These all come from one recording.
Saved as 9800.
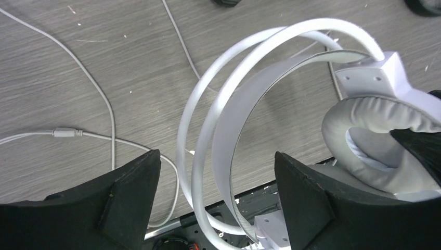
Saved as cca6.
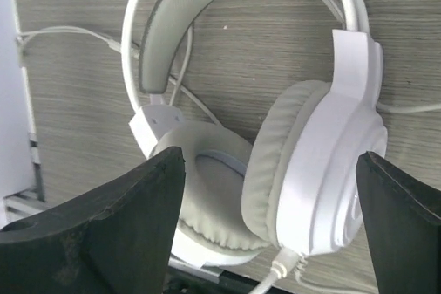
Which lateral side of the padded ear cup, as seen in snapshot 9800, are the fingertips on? Left.
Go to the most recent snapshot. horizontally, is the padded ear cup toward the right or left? Right.
